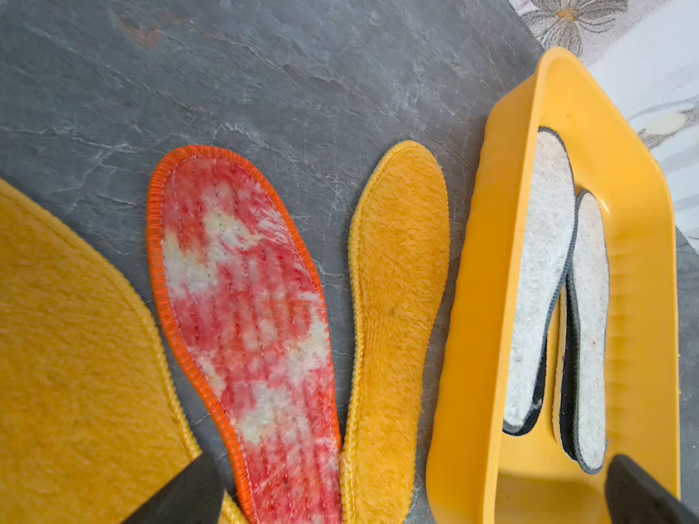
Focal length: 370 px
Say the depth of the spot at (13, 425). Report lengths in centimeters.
~15.3 cm
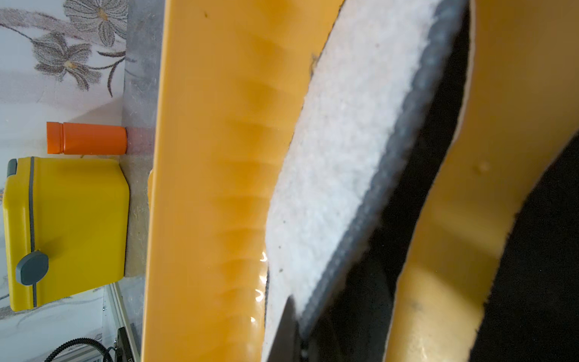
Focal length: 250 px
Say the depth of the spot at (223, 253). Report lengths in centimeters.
~17.2 cm
